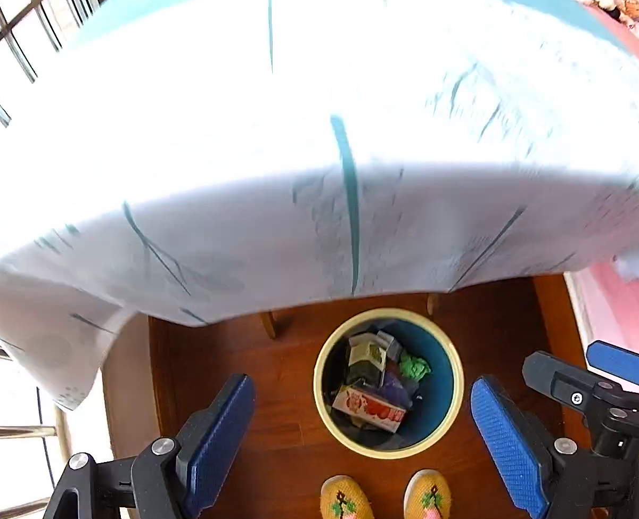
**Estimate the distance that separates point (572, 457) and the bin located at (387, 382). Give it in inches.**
My estimate is 22.2 in.

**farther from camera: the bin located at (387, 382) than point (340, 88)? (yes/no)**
Yes

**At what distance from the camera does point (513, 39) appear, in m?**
Its depth is about 0.167 m.

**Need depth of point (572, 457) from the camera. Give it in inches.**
Its depth is about 2.1 in.

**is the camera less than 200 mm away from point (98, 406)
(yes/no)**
No

